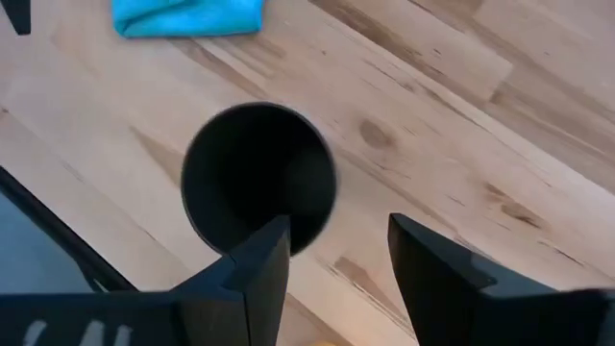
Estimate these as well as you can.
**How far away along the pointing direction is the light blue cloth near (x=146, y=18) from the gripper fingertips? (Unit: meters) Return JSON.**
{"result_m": 0.238}

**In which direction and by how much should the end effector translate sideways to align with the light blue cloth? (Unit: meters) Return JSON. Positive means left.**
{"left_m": 0.174}

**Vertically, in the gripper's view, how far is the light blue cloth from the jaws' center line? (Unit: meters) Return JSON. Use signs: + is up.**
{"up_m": 0.092}

